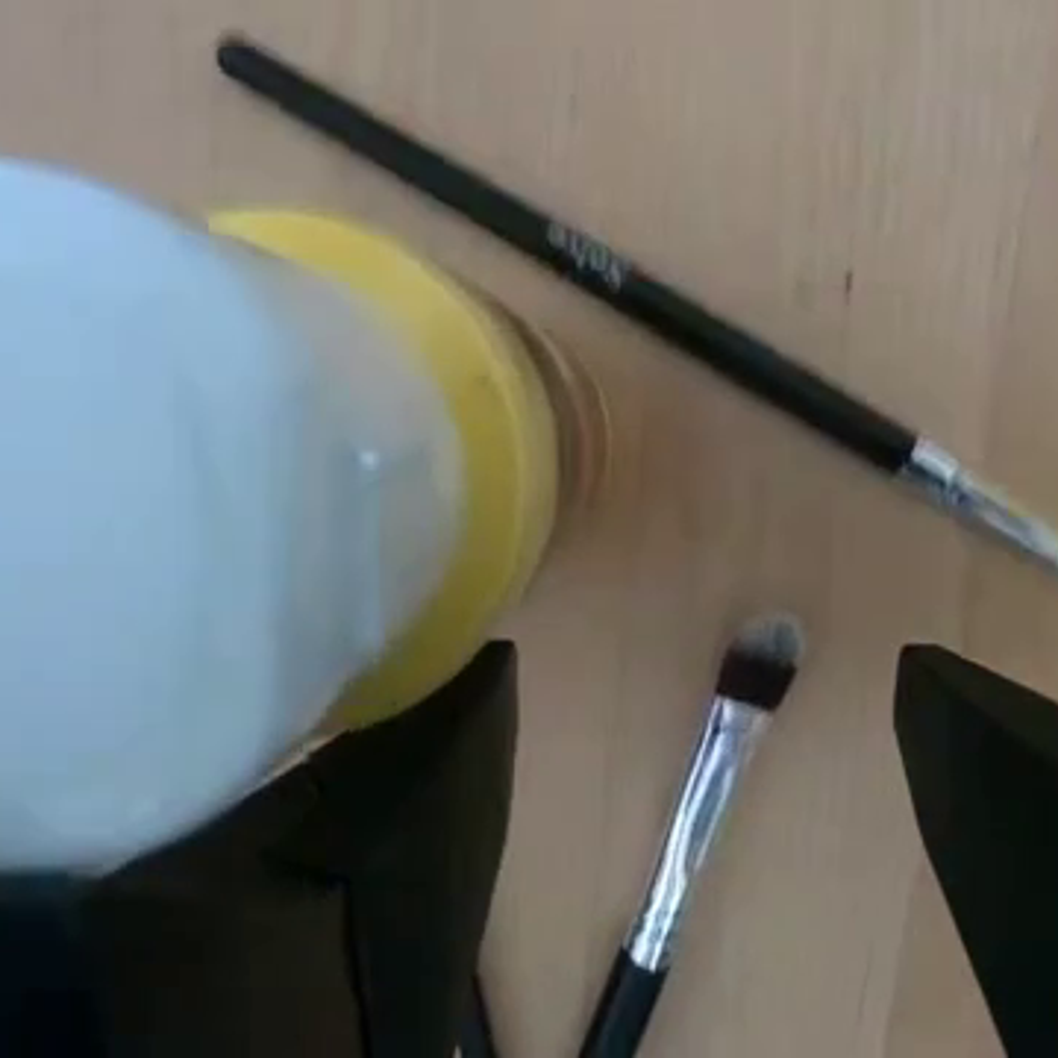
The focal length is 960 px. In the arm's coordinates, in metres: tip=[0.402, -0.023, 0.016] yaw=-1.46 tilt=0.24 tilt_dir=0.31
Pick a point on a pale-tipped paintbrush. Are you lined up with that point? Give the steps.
Pale-tipped paintbrush: pixel (706, 794)
Going straight down, the gripper lands at: (711, 628)
Offset right in the image ≈ -0.001 m
Offset up in the image ≈ -0.023 m
Image right, in the arm's axes = (cos(yaw), sin(yaw)) = (cos(-1.46), sin(-1.46)) = (0.111, -0.994)
Image up, in the arm's axes = (-sin(yaw), cos(yaw)) = (0.994, 0.111)
Move = offset right × image right + offset up × image up = -0.001 × (0.111, -0.994) + (-0.023) × (0.994, 0.111) = (-0.023, -0.002) m
New position = tip + move = (0.402, -0.023) + (-0.023, -0.002) = (0.379, -0.025) m
Distance to move = √((-0.023)² + (-0.002)²) = 0.023 m
Lined up (within 0.02 m)? 0.023 ≥ 0.02, so no
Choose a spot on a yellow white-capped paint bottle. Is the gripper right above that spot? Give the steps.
Yellow white-capped paint bottle: pixel (442, 442)
Going straight down, the gripper lands at: (711, 628)
Offset right in the image ≈ -0.020 m
Offset up in the image ≈ 0.029 m
Image right, in the arm's axes = (cos(yaw), sin(yaw)) = (cos(-1.46), sin(-1.46)) = (0.111, -0.994)
Image up, in the arm's axes = (-sin(yaw), cos(yaw)) = (0.994, 0.111)
Move = offset right × image right + offset up × image up = -0.020 × (0.111, -0.994) + 0.029 × (0.994, 0.111) = (0.027, 0.023) m
New position = tip + move = (0.402, -0.023) + (0.027, 0.023) = (0.429, 0.000) m
Distance to move = √(0.027² + 0.023²) = 0.035 m
Lined up (within 0.02 m)? 0.035 ≥ 0.02, so no
